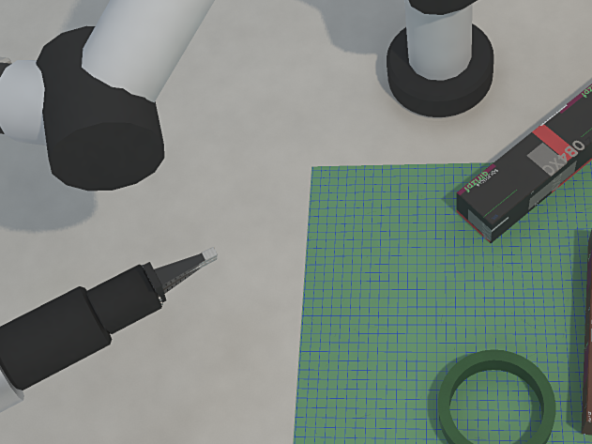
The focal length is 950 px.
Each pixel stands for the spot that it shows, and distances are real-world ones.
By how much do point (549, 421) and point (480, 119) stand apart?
315 millimetres

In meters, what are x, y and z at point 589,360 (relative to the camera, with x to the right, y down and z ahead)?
(0.237, 0.112, 0.766)

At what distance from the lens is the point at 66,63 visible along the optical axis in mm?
664

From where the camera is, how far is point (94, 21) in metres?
1.07

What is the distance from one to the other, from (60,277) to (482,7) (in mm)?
513

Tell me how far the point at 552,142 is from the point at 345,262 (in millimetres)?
218

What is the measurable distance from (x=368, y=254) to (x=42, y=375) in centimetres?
31.8

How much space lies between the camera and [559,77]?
94.6 centimetres

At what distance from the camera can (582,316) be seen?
823 millimetres

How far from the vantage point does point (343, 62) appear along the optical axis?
0.99 metres

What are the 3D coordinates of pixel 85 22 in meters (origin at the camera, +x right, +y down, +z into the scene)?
(-0.235, -0.223, 1.074)

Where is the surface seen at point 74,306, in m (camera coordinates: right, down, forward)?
(-0.163, 0.062, 0.708)

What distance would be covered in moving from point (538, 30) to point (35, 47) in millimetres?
546

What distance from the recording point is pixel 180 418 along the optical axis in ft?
2.74

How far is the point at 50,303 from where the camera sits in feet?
2.35

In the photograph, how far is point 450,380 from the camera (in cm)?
78.9

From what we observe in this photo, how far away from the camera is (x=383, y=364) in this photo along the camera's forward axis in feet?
2.72
